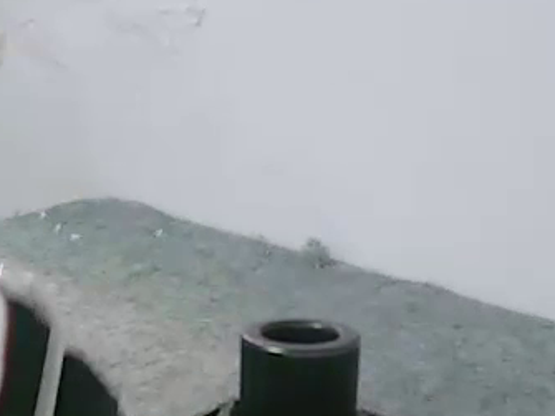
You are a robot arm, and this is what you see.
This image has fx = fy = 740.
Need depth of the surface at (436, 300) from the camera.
Roughly 20.7 inches
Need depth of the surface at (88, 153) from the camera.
Roughly 32.8 inches
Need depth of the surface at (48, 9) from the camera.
Roughly 32.5 inches
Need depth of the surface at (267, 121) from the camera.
Roughly 25.5 inches
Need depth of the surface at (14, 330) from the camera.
Roughly 7.1 inches
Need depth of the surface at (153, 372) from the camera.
Roughly 16.4 inches
